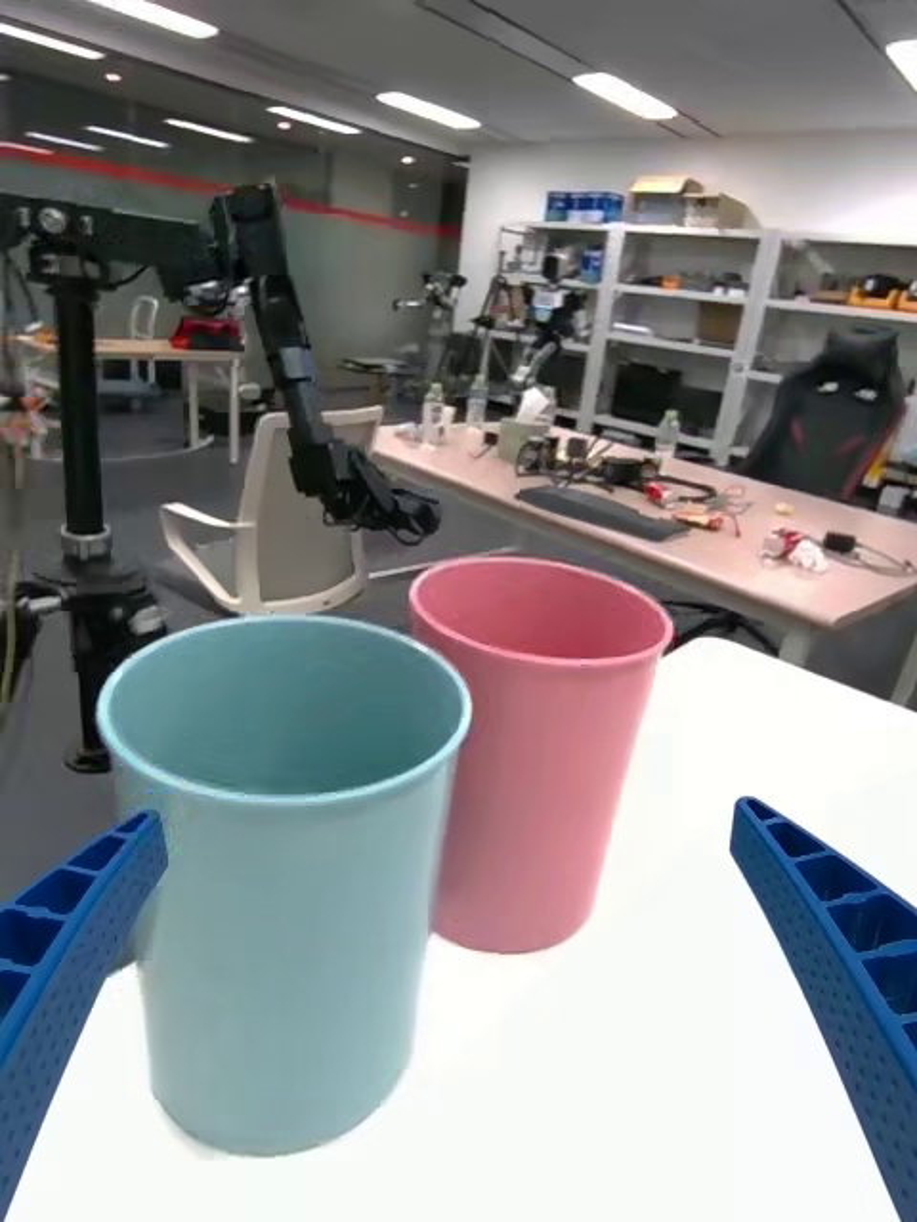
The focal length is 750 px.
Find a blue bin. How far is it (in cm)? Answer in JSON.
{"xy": [287, 871], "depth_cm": 28.6}
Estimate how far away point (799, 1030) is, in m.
0.461
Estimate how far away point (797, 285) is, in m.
6.357
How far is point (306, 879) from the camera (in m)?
0.290
